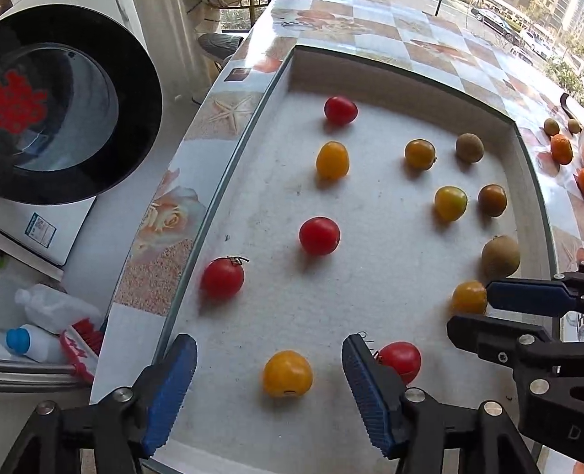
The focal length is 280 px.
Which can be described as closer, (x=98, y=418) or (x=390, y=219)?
(x=98, y=418)

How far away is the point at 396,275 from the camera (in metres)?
0.147

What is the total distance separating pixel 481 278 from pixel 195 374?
0.580 ft

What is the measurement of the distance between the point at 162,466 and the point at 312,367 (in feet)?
0.276

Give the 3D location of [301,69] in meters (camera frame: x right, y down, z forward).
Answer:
(0.010, -0.143, 0.210)

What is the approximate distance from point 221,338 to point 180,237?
65 millimetres

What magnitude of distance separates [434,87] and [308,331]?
0.218 metres

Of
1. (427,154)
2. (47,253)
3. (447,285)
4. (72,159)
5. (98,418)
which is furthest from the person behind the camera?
(47,253)

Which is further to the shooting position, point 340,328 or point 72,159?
point 72,159

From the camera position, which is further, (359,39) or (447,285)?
(359,39)

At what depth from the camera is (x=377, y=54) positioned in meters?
0.264

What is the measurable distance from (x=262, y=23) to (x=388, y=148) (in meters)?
0.265

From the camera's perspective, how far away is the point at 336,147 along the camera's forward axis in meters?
0.161

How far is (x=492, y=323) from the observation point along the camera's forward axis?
97mm

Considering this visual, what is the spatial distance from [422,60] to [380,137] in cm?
19.2

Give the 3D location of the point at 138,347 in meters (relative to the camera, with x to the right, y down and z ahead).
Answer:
(-0.084, 0.060, 0.129)

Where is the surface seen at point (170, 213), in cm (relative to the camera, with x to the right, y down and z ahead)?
(-7.6, -1.6, 16.5)

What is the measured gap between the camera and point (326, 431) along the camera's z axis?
111 mm

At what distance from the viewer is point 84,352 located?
1.388 ft

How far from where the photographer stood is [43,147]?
488 millimetres

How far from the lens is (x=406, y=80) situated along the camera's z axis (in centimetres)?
19.7

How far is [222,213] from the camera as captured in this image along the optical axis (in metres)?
0.141

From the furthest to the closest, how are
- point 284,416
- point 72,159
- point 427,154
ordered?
point 72,159
point 427,154
point 284,416
